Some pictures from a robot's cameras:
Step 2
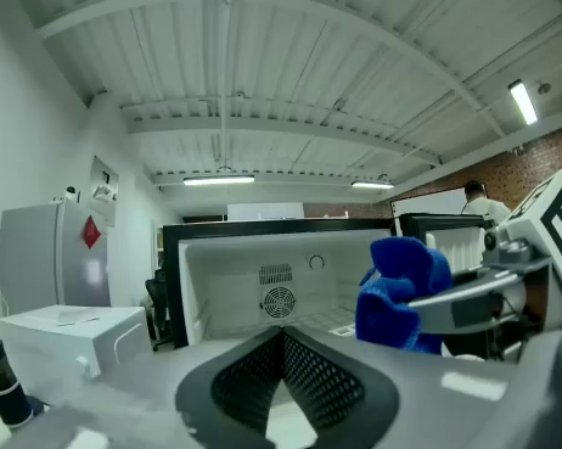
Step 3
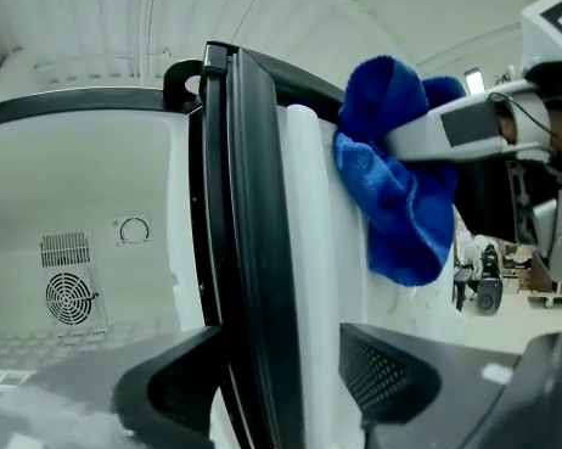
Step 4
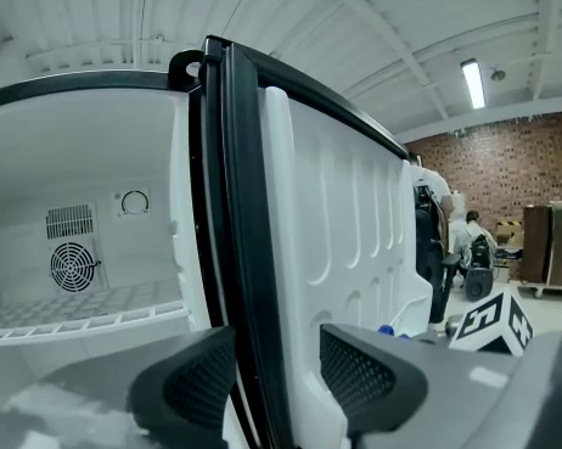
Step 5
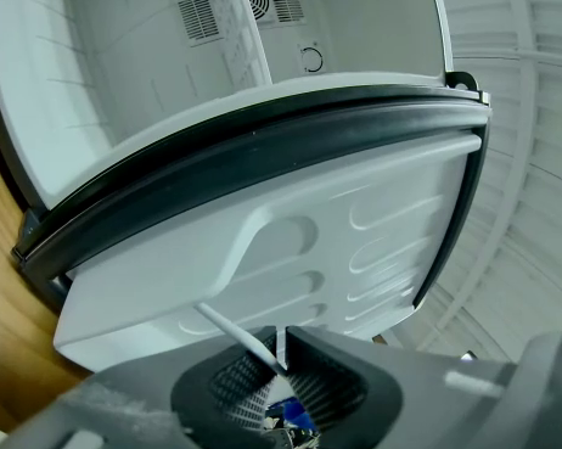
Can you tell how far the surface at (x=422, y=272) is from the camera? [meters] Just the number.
0.25
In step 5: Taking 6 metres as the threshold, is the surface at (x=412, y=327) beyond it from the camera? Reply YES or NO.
NO.
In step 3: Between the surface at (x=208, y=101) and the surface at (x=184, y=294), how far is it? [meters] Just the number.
0.12
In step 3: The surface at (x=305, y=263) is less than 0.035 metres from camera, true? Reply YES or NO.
NO.
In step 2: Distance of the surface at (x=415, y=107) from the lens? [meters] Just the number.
1.93
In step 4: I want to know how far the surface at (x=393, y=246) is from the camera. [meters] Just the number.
0.27
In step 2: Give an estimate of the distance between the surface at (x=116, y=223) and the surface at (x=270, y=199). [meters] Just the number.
2.94
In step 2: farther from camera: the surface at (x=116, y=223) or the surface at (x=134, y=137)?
surface at (x=134, y=137)
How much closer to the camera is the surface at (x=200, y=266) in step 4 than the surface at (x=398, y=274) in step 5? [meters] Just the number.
0.09
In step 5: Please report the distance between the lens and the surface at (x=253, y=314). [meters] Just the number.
0.17
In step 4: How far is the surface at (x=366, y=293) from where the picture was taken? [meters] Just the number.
0.21
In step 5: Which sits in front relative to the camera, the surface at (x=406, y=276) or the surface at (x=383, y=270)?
surface at (x=383, y=270)
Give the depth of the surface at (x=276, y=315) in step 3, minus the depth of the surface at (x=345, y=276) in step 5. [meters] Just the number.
-0.09
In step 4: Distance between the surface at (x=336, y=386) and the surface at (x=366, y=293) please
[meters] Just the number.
0.15
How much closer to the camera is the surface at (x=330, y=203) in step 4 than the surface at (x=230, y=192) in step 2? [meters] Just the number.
3.75
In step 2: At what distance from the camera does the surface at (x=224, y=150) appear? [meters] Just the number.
2.60
